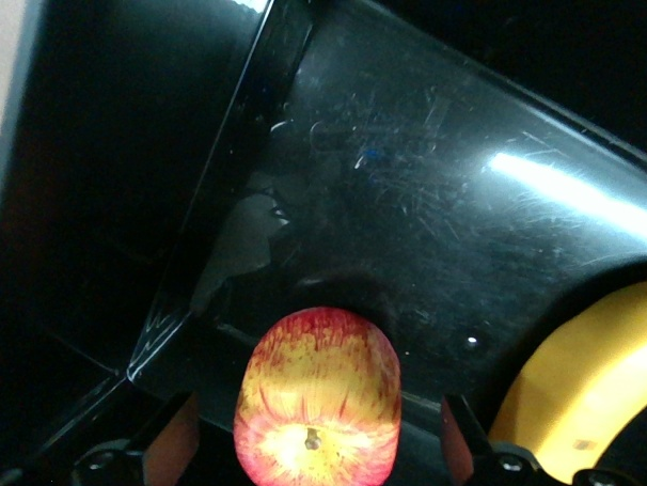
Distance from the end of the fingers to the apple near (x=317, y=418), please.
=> 2.4cm
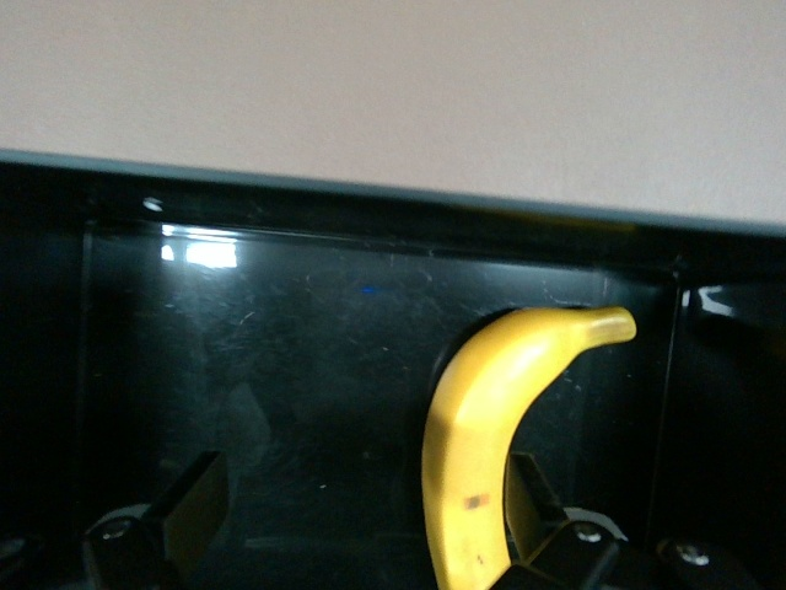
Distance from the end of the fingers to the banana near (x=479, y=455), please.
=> 6.0cm
